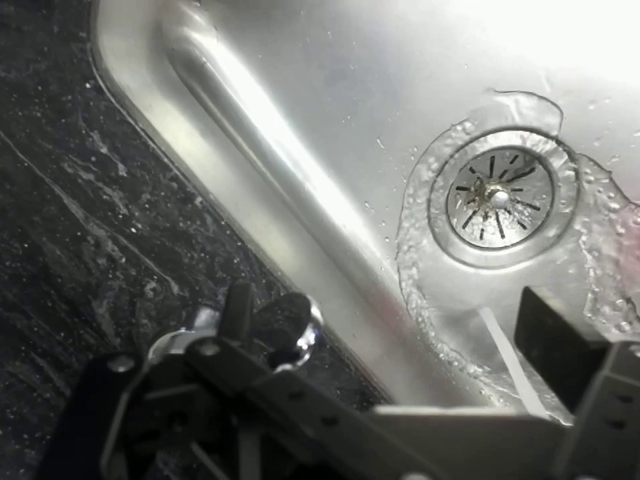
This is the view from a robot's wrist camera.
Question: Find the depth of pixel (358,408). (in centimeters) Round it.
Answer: Approximately 28 cm

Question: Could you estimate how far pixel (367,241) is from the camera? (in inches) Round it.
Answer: Approximately 15 in

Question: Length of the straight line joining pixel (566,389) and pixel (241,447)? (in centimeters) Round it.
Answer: Approximately 9 cm

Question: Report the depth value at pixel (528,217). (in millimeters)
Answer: Approximately 395 mm

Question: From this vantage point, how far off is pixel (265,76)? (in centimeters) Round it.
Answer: Approximately 34 cm

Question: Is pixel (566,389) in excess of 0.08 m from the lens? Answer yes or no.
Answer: Yes

